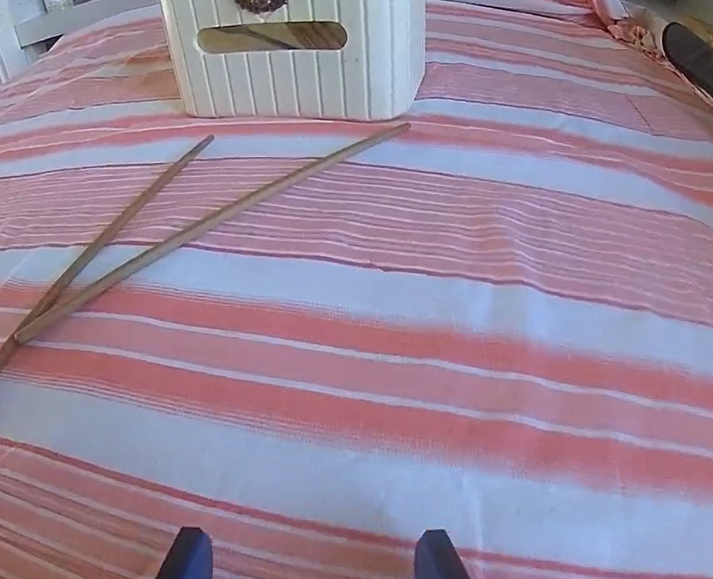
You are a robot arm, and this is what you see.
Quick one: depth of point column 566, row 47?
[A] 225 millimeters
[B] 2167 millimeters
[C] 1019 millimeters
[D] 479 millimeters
D
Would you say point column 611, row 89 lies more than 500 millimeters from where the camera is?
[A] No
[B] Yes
A
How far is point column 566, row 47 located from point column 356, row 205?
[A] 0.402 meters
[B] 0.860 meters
A
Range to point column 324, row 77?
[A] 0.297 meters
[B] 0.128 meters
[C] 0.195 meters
A
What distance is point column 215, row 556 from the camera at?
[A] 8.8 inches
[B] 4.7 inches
B
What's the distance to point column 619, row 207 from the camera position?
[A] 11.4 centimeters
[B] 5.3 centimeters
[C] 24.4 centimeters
C
